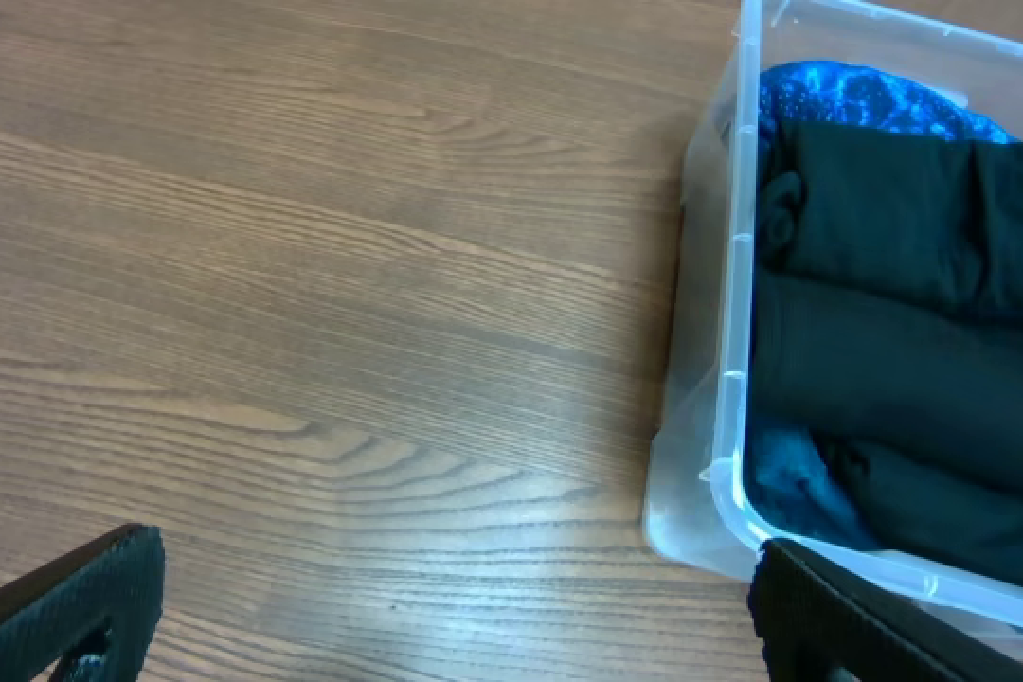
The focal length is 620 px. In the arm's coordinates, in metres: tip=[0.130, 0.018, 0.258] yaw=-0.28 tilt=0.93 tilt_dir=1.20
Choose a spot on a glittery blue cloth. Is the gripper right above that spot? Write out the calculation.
Glittery blue cloth: pixel (813, 91)
Where the gripper would land: (390, 626)
Gap right in the image ≈ 0.243 m
Gap up in the image ≈ 0.303 m
Image right, in the arm's axes = (cos(yaw), sin(yaw)) = (cos(-0.28), sin(-0.28)) = (0.961, -0.276)
Image up, in the arm's axes = (-sin(yaw), cos(yaw)) = (0.276, 0.961)
Move = gap right * image right + gap up * image up = 0.243 * (0.961, -0.276) + 0.303 * (0.276, 0.961) = (0.317, 0.224) m
Target = tip + move = (0.130, 0.018) + (0.317, 0.224) = (0.447, 0.242) m
Distance to move = sqrt(0.317^2 + 0.224^2) = 0.388 m
Lined up (within 0.02 m)? 0.388 >= 0.02, so no
